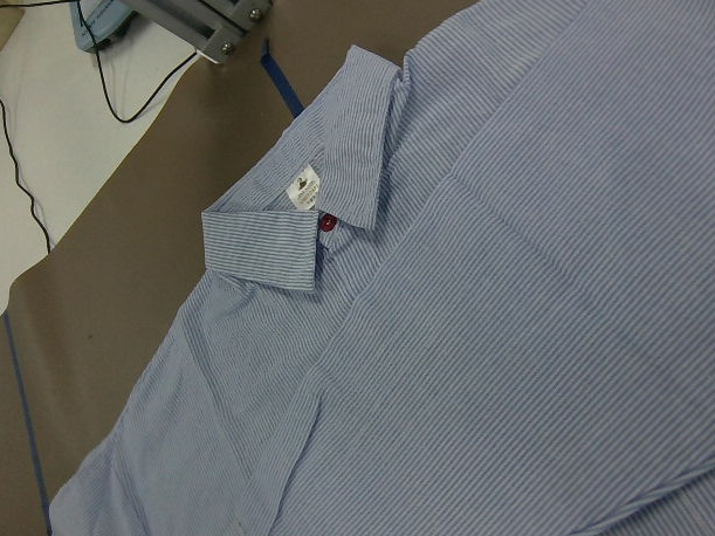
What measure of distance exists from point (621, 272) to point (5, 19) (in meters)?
1.049

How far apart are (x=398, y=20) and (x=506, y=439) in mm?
258

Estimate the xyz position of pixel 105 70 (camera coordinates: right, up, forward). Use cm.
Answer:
(-34.2, 26.8, 74.0)

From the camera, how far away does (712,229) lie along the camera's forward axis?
22.8cm

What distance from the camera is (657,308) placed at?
235 mm

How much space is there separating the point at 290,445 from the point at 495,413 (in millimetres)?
133

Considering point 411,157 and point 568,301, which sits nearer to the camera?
point 568,301

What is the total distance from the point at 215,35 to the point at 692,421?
382mm

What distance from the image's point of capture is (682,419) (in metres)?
0.223

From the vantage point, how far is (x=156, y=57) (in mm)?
677

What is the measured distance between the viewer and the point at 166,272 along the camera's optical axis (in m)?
0.435

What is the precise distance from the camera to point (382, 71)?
32.4cm

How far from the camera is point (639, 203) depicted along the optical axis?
0.804 ft

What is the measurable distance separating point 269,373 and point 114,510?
0.625 feet

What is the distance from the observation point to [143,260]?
455mm

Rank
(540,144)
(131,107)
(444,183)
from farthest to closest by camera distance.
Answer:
(131,107) > (444,183) > (540,144)

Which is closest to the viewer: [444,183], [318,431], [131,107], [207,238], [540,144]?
[540,144]

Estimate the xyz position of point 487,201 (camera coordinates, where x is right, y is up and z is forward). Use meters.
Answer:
(0.069, 0.035, 0.286)

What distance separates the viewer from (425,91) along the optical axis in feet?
1.037

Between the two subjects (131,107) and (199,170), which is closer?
(199,170)

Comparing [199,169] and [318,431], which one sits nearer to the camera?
[318,431]

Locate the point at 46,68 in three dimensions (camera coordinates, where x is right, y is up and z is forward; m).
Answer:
(-0.480, 0.308, 0.841)

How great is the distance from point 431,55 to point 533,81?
63 millimetres
